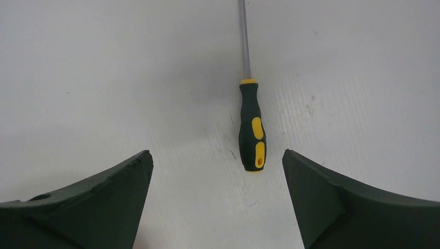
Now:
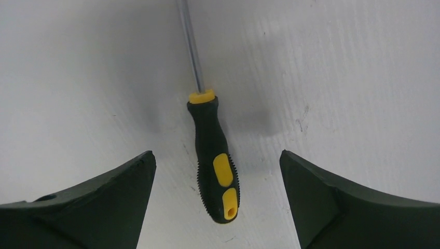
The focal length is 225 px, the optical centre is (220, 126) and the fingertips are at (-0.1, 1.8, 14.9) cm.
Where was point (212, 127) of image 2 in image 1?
[253, 99]
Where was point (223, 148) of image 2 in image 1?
[258, 114]
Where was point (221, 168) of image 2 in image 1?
[256, 126]
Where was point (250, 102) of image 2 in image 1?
[277, 90]
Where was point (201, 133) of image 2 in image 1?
[246, 101]
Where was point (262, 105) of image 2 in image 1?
[284, 92]
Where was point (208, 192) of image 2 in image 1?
[246, 143]
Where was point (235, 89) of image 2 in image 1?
[268, 81]
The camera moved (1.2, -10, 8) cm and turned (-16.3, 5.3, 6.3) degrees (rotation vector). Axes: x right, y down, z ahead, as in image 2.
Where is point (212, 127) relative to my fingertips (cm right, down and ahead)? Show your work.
Same point in image 1: (253, 99)
Lens distortion: small
Corrected for the turn = (253, 99) rotated by (16.3, -5.3, -6.3) degrees = (227, 28)
Parallax in y = 28 - 127 = -99 px
Pixels from centre = 28 - 126 = -98 px
Depth = (focal length · move down - pixels from centre · move ahead) / parallax = (225 · (-10) - (-98) · 8) / (-99) = (-2250 - (-784)) / (-99) = -1466 / (-99) = 14.8 cm
Right of the camera = (x - centre x) · depth / focal length = (212 - 220) · 14.8 / 225 = -0.5 cm
Down from the camera = (y - centre y) · depth / focal length = (127 - 126) · 14.8 / 225 = 0.1 cm
Offset = (right, down, depth) - fingertips = (-0.5, 0.1, 14.8) - (-0.1, 1.8, 14.9) = (-0.4, -1.7, -0.1) cm
Would closing now pinch that exact spot? maybe
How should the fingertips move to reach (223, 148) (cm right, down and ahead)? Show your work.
Same point in image 1: (258, 114)
Lens distortion: small
Corrected for the turn = (258, 114) rotated by (16.3, -5.3, -6.3) degrees = (233, 44)
Parallax in y = 44 - 148 = -104 px
Pixels from centre = 44 - 126 = -82 px
Depth = (focal length · move down - pixels from centre · move ahead) / parallax = (225 · (-10) - (-82) · 8) / (-104) = (-2250 - (-656)) / (-104) = -1594 / (-104) = 15.3 cm
Right of the camera = (x - centre x) · depth / focal length = (223 - 220) · 15.3 / 225 = 0.2 cm
Down from the camera = (y - centre y) · depth / focal length = (148 - 126) · 15.3 / 225 = 1.5 cm
Offset = (right, down, depth) - fingertips = (0.2, 1.5, 15.3) - (-0.1, 1.8, 14.9) = (0.3, -0.3, 0.4) cm
Would closing now pinch that exact spot? yes
